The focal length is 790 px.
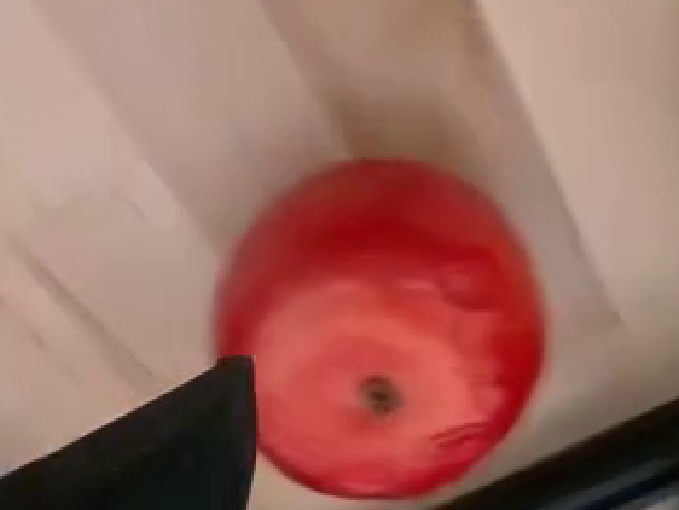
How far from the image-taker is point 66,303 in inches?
8.79

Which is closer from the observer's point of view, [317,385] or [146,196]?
[317,385]

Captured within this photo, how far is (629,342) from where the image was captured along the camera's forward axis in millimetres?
227

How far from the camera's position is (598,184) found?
0.20 metres

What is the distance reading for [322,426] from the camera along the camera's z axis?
17.3 cm

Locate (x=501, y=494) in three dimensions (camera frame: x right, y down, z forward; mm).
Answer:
(52, 77, 248)

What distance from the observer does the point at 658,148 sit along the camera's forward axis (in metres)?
0.20

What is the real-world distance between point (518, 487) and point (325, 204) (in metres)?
0.12

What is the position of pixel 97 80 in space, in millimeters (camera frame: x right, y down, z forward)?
(-56, -41, 196)

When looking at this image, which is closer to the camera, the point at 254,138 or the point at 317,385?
the point at 317,385

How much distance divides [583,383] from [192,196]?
127 millimetres

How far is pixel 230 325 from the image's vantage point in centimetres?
17.9

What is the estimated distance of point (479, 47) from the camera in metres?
0.19

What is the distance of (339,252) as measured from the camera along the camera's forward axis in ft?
0.55

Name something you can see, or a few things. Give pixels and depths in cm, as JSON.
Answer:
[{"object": "red apple", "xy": [380, 325], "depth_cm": 16.7}]

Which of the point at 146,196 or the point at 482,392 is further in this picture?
the point at 146,196

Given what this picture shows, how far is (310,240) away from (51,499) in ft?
0.35

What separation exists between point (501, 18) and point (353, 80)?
0.04 metres
